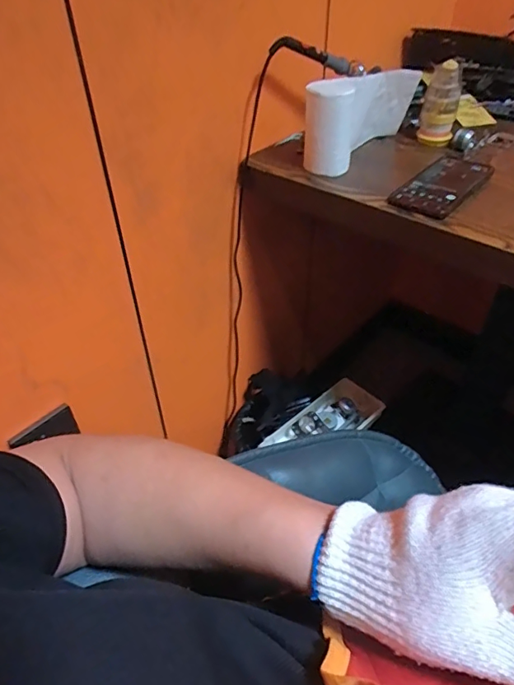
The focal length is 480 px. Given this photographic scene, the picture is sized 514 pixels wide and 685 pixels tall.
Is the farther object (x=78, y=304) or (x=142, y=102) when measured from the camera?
(x=78, y=304)

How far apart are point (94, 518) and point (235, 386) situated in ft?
2.001

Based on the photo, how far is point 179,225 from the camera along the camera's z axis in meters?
0.661

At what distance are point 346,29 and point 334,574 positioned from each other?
726mm

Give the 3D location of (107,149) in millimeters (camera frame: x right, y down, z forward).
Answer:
(-157, -203, 505)

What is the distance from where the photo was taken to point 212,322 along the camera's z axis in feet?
2.626

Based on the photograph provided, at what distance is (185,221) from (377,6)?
1.466 feet

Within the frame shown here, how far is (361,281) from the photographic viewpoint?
102.6 centimetres

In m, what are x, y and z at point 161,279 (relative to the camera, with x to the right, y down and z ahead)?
(-0.139, -0.092, 0.700)

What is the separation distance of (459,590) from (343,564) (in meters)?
0.062

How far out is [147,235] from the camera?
0.640m

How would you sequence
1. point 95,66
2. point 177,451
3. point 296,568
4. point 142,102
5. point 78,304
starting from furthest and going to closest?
1. point 78,304
2. point 142,102
3. point 95,66
4. point 177,451
5. point 296,568

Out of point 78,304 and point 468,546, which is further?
point 78,304

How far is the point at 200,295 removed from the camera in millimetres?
755

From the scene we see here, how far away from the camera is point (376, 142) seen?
711 millimetres

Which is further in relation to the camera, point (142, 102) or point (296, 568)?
point (142, 102)

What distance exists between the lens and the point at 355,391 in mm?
957

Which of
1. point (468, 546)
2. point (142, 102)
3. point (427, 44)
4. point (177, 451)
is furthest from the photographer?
point (427, 44)

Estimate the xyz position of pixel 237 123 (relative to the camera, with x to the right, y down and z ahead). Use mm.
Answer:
(-25, -281, 616)

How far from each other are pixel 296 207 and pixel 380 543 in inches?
24.12

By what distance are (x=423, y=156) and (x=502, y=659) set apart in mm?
647

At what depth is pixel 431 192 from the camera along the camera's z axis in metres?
0.574

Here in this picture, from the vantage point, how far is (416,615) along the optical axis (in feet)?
0.757
